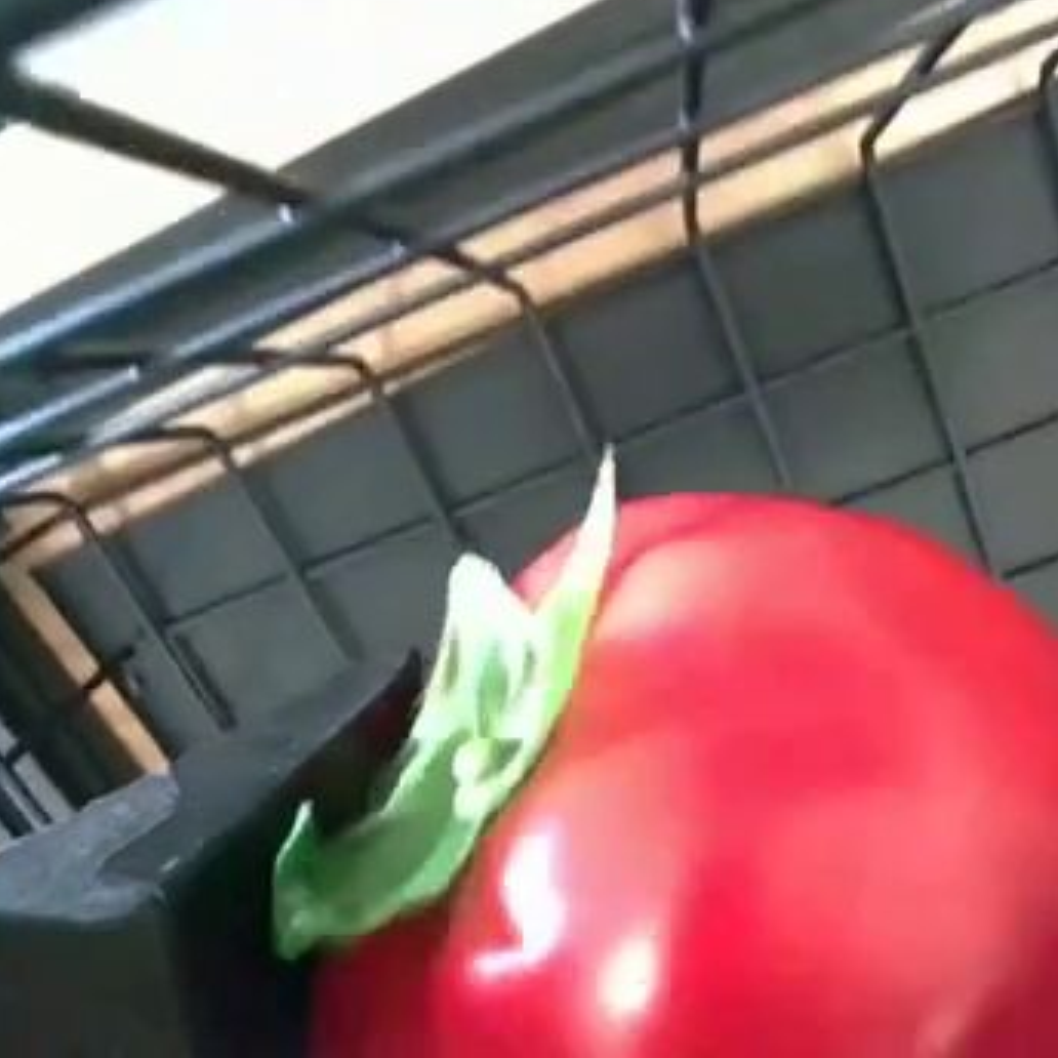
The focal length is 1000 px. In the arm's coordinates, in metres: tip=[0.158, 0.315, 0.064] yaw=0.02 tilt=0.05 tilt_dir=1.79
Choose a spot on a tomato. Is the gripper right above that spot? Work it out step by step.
Tomato: pixel (795, 782)
Where the gripper would land: (721, 688)
Gap right in the image ≈ 0.001 m
Gap up in the image ≈ 0.013 m, after correcting for the viewing angle (in raw pixels, the point is below the landing spot)
Image right, in the arm's axes = (cos(yaw), sin(yaw)) = (cos(0.02), sin(0.02)) = (1.000, 0.020)
Image up, in the arm's axes = (-sin(yaw), cos(yaw)) = (-0.020, 1.000)
Move = gap right × image right + gap up × image up = 0.001 × (1.000, 0.020) + 0.013 × (-0.020, 1.000) = (0.001, 0.013) m
Goal = tip + move = (0.158, 0.315) + (0.001, 0.013) = (0.159, 0.328) m
Length of the move = √(0.001² + 0.013²) = 0.013 m
Lined up (within 0.02 m)? 0.013 < 0.02, so yes
